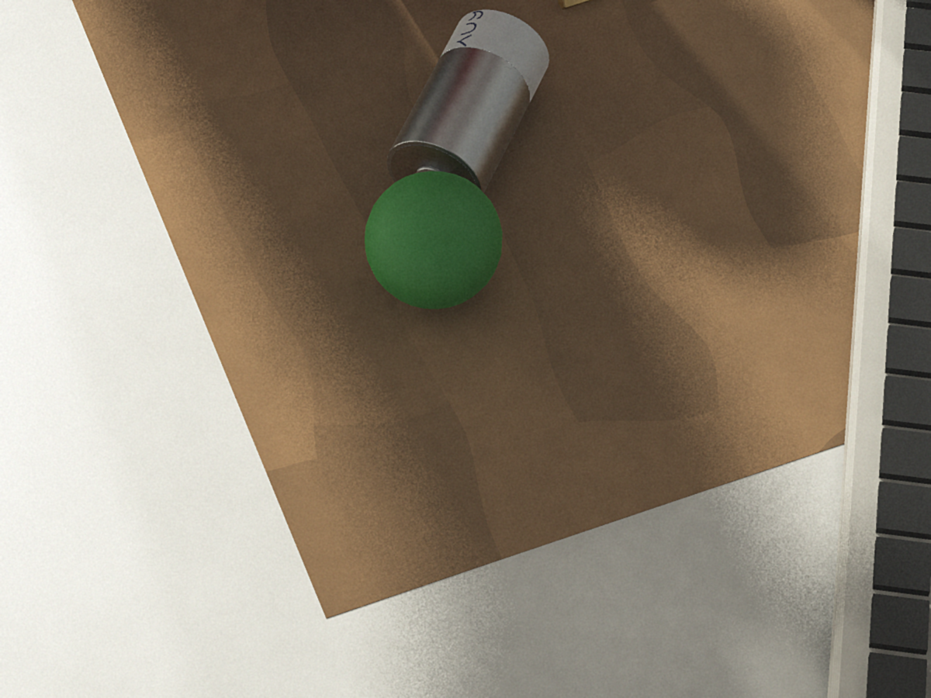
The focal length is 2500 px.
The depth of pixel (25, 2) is 33.9 in.
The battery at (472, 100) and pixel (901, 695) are 9.3 in apart.
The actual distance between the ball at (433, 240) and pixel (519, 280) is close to 1.9 in.
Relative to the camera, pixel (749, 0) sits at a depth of 34.0 in.
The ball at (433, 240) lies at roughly 29.7 in from the camera.
